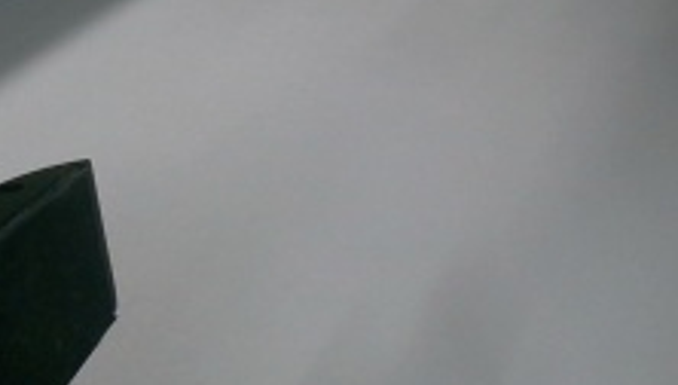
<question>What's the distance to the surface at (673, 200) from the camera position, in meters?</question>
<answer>It's roughly 0.191 m from the lens.</answer>
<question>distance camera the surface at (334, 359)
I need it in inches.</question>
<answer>It's 6.2 in away.</answer>
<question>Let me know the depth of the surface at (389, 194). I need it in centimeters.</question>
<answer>Roughly 19.0 cm from the viewpoint.</answer>
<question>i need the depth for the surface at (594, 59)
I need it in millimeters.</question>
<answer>The depth is 233 mm.</answer>
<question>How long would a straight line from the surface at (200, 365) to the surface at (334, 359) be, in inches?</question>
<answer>Roughly 1.2 in.</answer>
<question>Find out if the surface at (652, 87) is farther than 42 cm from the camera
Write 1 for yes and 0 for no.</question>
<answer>0</answer>
